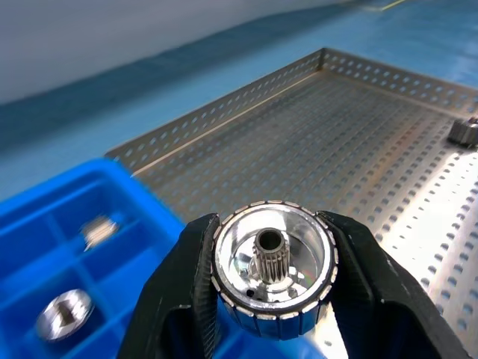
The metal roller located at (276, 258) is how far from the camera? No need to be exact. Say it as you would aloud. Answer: Eight centimetres
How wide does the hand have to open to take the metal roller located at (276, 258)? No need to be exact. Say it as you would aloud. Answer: Three centimetres
